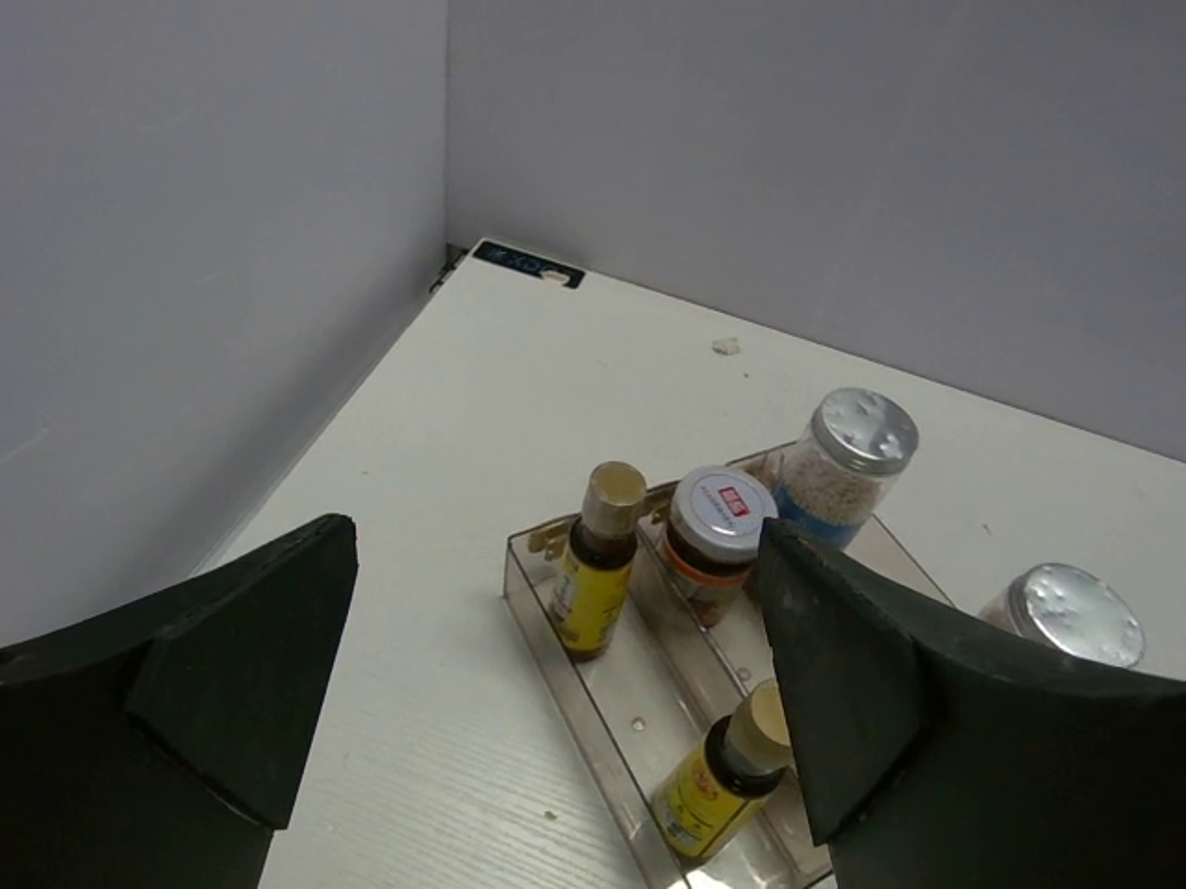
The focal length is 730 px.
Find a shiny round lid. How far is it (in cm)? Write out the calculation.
Position in the image: (866, 434)
Edges: (818, 408), (911, 454)
Span in the image = √((911 - 818)² + (454 - 408)²) = 104 px
Actual span ≈ 5.5 cm
Distance from the camera = focal length × actual span / span in the image = 730 × 5.5 / 104 = 38.6 cm
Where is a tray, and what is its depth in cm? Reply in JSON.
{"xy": [640, 704], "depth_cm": 43.8}
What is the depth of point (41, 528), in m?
0.367
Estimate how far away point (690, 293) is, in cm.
71.2
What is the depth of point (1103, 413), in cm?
65.8
